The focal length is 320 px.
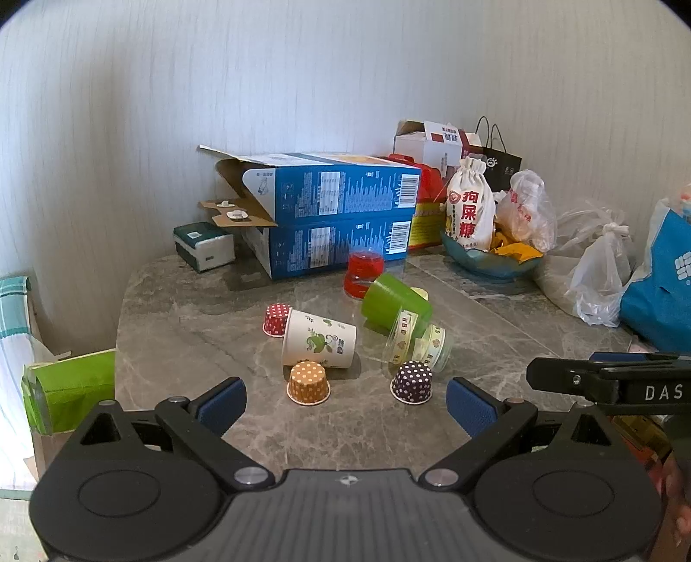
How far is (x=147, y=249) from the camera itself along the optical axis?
614mm

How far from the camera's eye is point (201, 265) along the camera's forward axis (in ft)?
1.855

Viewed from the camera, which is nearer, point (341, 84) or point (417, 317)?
point (417, 317)

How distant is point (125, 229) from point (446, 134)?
837mm

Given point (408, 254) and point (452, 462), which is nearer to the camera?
point (452, 462)

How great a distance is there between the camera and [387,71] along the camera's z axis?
0.693 metres

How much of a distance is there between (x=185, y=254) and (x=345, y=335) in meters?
0.433

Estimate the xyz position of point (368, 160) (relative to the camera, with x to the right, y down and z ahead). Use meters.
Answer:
(0.048, -0.306, 0.623)

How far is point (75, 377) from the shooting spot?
0.327 meters

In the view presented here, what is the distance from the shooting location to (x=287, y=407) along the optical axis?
321 millimetres

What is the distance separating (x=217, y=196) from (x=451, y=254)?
0.523 metres

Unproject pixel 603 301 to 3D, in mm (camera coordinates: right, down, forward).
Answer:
(490, -11, 468)

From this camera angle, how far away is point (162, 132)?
1.687 feet

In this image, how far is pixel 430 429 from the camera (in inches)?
11.98

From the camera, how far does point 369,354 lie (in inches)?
15.86

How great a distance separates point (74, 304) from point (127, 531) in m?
0.788

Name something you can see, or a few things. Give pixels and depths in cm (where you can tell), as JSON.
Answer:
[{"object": "grey marble table", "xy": [345, 424], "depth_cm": 30.7}, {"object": "tissue pack", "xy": [204, 247], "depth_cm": 55.2}, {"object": "green cup", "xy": [395, 305]}, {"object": "red cup", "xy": [364, 270], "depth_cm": 49.5}, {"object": "green box", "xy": [64, 389]}]

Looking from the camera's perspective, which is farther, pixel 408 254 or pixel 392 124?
pixel 392 124
